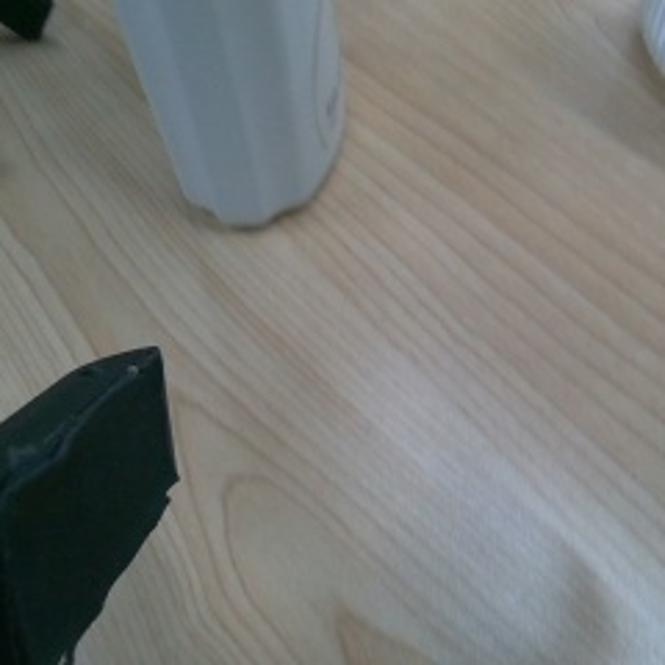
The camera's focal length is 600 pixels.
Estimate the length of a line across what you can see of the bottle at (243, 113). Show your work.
Physical size ~ 5.9 cm
Opposite edges: (153, 113), (342, 113)
Size in the image = 342 - 153 = 189 px
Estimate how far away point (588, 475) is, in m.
0.152
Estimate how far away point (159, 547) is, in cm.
14.1
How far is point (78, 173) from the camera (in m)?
0.210
